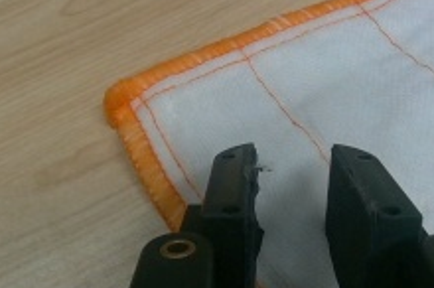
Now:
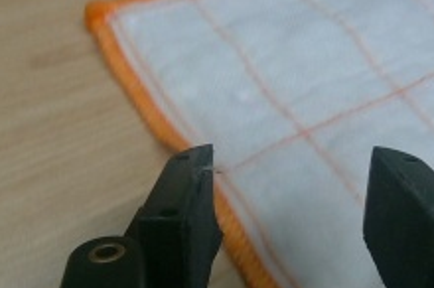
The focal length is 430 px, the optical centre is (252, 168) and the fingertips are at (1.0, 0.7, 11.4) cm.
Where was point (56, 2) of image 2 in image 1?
[65, 80]
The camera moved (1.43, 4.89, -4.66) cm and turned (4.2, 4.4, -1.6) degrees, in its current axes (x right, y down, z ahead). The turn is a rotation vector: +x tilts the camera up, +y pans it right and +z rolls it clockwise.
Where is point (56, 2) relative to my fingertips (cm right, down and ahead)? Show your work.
In image 1: (65, 80)
Lens distortion: small
Corrected for the turn = (65, 80) rotated by (-4.2, -4.4, 1.6) degrees = (29, 104)
Disparity in y = 104 - 2 = 102 px
Pixels from centre = 104 - 168 = -64 px
Depth = (focal length · move down - pixels from centre · move ahead) / disparity = (430 · 4.89 - (-64) · (-4.66)) / 102 = (2102.7 - 298.24) / 102 = 1804.46 / 102 = 17.7 cm
Right of the camera = (x - centre x) · depth / focal length = (56 - 252) · 17.7 / 430 = -8.1 cm
Down from the camera = (y - centre y) · depth / focal length = (2 - 168) · 17.7 / 430 = -6.8 cm
Offset = (right, down, depth) - fingertips = (-8.1, -6.8, 17.7) - (1.0, 0.7, 11.4) = (-9.1, -7.5, 6.3) cm
Between the fingers? no
